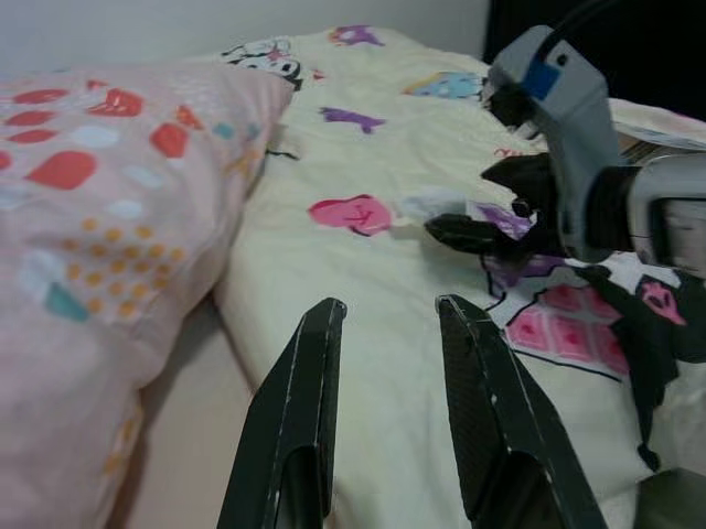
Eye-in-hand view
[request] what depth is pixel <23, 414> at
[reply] 0.174 m
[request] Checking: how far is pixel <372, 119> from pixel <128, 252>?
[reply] 0.479 m
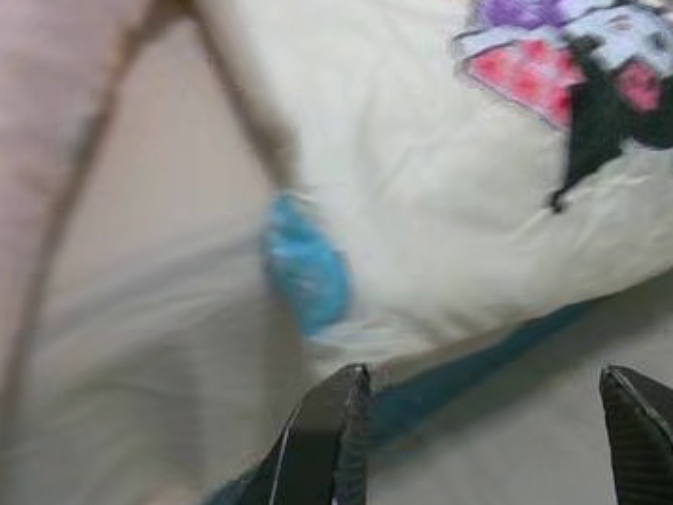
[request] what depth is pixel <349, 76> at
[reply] 0.495 m
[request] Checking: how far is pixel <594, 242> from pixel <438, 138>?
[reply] 0.154 m
